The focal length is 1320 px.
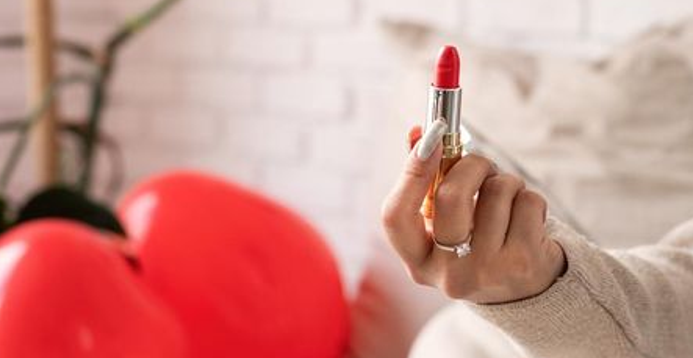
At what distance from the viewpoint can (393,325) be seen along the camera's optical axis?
5.12 ft

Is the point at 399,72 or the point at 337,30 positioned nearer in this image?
the point at 399,72

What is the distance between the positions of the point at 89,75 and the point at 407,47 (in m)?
0.53

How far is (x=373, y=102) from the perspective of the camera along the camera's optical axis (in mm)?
2168

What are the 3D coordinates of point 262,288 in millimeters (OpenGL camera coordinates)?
(-98, -128, -1545)

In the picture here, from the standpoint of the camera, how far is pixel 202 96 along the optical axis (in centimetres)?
241

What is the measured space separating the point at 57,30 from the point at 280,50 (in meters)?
0.47

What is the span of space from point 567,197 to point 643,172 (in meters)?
0.08

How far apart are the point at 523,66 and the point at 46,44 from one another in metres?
0.76

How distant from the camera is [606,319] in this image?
0.81 metres

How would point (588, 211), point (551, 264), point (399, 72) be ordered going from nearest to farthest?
1. point (551, 264)
2. point (588, 211)
3. point (399, 72)

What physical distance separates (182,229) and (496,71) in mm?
415

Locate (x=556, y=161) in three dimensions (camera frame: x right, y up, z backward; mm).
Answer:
(229, 19, -1441)

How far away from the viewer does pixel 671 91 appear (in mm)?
1429

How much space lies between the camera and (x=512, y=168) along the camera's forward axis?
1000 mm

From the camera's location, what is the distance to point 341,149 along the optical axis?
88.0 inches

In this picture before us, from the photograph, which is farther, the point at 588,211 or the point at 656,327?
the point at 588,211

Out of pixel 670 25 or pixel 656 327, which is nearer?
pixel 656 327

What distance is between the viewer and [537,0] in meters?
1.92

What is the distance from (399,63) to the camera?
175 cm

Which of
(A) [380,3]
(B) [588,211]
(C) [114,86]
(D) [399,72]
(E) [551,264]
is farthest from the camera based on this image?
(C) [114,86]

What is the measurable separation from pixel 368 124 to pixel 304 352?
690 millimetres

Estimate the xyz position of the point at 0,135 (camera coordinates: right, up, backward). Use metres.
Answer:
(-0.64, 0.08, -2.45)
